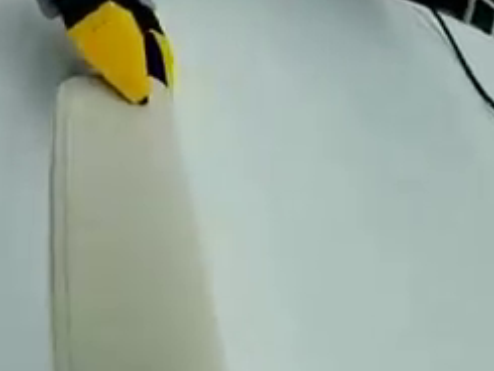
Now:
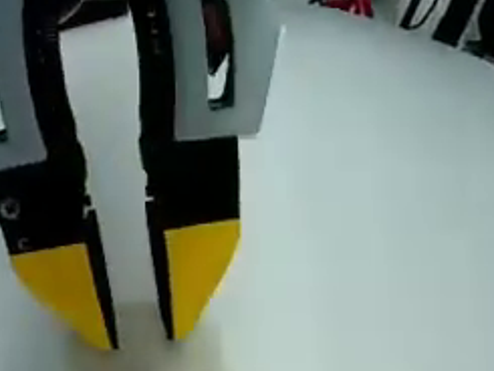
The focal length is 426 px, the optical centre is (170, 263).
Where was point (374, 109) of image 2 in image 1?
[242, 9]
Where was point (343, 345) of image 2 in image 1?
[231, 146]
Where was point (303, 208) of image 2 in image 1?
[184, 66]
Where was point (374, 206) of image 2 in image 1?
[245, 64]
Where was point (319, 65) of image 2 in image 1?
out of view
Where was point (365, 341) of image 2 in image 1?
[250, 144]
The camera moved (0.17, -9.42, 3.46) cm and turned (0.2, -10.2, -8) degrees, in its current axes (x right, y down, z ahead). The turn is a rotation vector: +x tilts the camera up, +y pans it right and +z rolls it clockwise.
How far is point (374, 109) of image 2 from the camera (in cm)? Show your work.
In image 1: (242, 9)
Lens distortion: too large to triangulate
Depth by eye ≈ 26.4 cm
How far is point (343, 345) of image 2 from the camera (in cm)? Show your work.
In image 1: (231, 146)
Lens distortion: too large to triangulate
Depth by eye ≈ 18.4 cm
